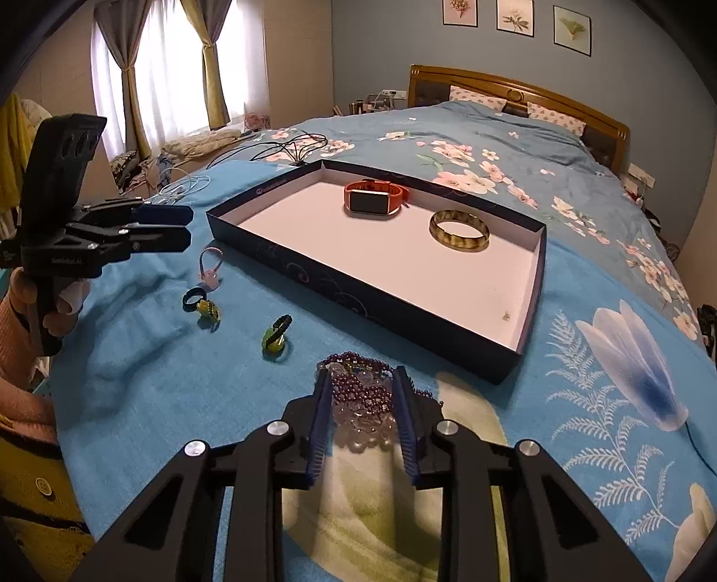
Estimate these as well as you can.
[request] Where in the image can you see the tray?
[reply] <368, 296>
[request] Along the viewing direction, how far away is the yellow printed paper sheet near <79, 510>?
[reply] no yellow printed paper sheet in view
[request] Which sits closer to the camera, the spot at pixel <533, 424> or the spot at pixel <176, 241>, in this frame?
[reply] the spot at pixel <533, 424>
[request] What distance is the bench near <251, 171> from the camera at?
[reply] not in the image
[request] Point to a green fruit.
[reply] not found
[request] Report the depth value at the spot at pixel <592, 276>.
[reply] roughly 21.0cm
